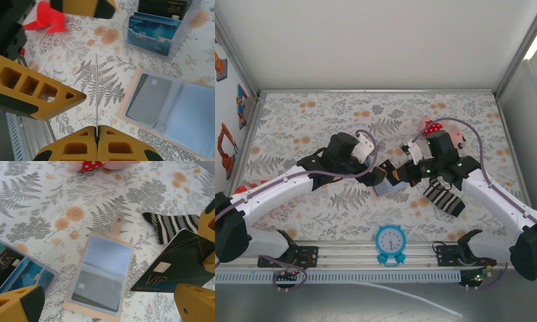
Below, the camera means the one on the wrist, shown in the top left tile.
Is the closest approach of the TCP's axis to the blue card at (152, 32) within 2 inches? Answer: No
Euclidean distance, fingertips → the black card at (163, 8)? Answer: It measures 0.251 meters.
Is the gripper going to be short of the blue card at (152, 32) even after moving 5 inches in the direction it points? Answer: Yes
